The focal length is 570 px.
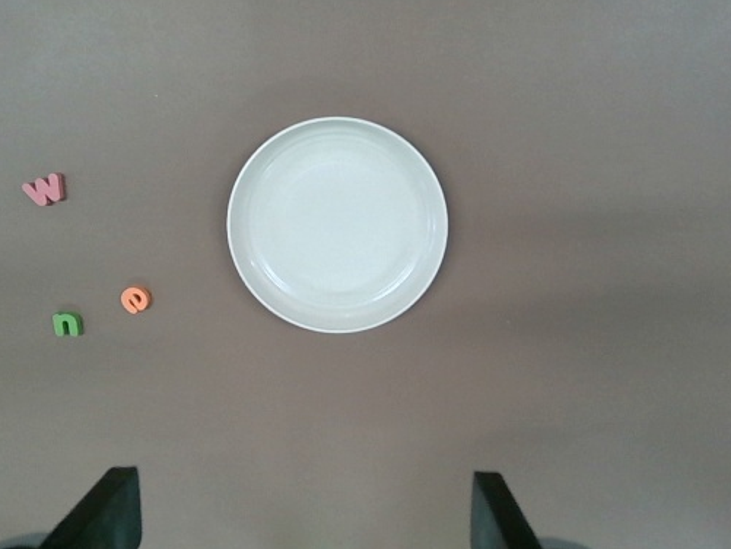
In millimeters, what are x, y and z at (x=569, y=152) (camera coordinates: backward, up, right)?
(-519, 111, 185)

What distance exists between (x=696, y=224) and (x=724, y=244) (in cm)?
3.6

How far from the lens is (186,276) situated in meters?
0.55

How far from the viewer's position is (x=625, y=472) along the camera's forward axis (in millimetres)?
620

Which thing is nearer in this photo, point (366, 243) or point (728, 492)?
point (366, 243)

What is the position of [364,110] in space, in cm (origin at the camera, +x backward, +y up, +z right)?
(-50.3, 14.6, -0.2)

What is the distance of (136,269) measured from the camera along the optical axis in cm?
54.1

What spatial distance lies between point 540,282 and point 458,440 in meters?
0.19

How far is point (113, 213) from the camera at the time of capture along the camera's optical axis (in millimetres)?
525

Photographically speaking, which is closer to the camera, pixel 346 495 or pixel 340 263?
pixel 340 263

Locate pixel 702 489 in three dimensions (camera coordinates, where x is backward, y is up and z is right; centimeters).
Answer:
(-62.8, -23.8, 37.1)

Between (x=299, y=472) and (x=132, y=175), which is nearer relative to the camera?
(x=132, y=175)

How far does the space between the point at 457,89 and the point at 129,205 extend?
1.047ft

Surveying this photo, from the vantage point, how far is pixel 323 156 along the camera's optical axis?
50.9 cm

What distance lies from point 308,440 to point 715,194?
1.532ft

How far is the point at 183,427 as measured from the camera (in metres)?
0.59

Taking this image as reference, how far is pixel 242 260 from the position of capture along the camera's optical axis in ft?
1.70

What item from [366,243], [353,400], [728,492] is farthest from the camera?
[728,492]

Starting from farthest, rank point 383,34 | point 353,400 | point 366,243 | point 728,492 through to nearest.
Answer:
point 728,492, point 353,400, point 366,243, point 383,34

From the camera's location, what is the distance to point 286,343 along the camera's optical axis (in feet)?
1.86

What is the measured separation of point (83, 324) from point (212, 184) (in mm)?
198

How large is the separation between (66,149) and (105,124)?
45 mm

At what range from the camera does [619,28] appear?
48.9 cm
